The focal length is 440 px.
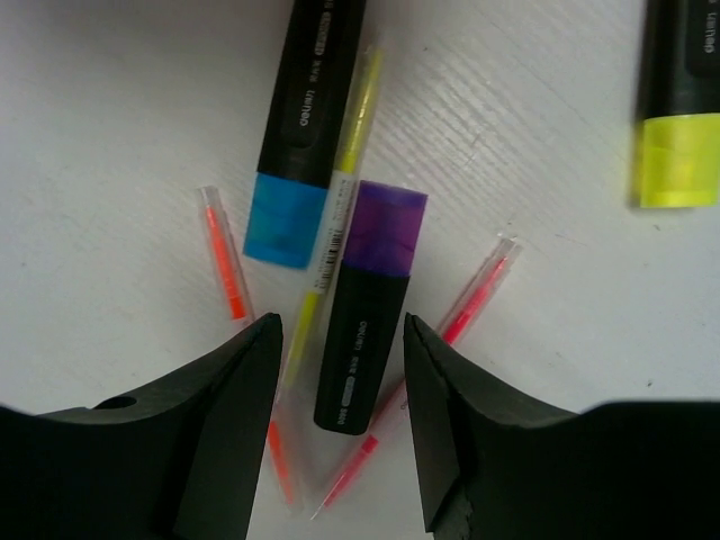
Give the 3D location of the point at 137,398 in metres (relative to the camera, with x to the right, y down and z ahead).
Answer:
(-0.040, 0.022, 0.078)

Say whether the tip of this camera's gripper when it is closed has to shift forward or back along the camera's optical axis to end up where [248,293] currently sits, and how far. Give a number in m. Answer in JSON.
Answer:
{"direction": "forward", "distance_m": 0.036}

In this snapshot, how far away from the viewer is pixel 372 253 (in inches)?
6.52

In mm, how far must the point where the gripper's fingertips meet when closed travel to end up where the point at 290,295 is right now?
44

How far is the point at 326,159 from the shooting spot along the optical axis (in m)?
0.161

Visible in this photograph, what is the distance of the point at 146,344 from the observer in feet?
0.632

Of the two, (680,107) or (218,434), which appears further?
(680,107)

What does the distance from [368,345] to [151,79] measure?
0.436 ft

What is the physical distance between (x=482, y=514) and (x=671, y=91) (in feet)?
0.526

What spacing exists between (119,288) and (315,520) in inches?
5.55

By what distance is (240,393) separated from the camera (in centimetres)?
9.8

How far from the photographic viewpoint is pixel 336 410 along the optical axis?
0.184 metres

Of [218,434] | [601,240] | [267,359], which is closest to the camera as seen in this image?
[218,434]

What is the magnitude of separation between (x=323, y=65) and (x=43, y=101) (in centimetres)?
11.3

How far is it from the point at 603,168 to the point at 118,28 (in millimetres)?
192

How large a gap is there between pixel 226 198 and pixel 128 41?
0.068 m

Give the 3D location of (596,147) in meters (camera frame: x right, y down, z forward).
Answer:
(0.091, -0.050, 0.168)

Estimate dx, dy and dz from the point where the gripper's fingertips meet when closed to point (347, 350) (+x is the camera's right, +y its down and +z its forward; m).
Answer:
(0.001, 0.013, 0.027)

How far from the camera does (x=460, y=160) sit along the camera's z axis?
0.561ft

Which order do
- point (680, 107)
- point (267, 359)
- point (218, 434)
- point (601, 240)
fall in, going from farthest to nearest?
point (601, 240)
point (680, 107)
point (267, 359)
point (218, 434)

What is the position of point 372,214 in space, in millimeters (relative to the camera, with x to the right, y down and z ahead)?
(5, -23, 163)

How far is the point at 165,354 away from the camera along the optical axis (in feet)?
0.635

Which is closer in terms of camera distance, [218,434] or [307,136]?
[218,434]

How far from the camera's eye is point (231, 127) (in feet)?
0.559

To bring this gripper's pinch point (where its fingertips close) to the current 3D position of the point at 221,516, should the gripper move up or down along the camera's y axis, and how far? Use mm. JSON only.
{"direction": "down", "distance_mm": 31}

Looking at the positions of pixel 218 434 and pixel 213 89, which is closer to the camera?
pixel 218 434

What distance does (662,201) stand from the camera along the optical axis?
0.525 ft
